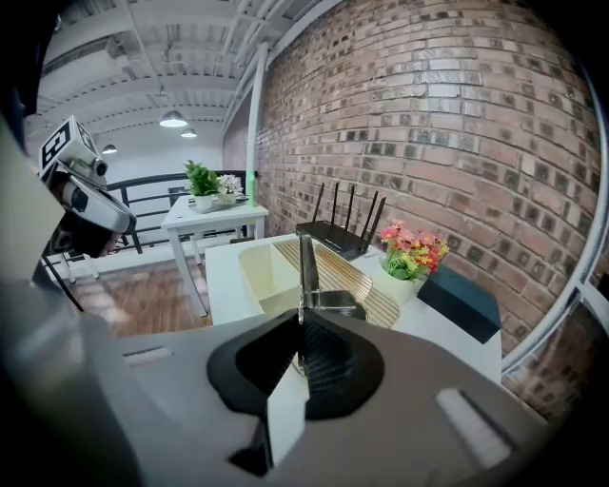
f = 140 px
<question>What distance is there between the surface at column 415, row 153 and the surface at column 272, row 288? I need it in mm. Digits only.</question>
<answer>593</answer>
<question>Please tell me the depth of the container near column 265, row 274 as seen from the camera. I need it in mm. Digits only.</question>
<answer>260</answer>
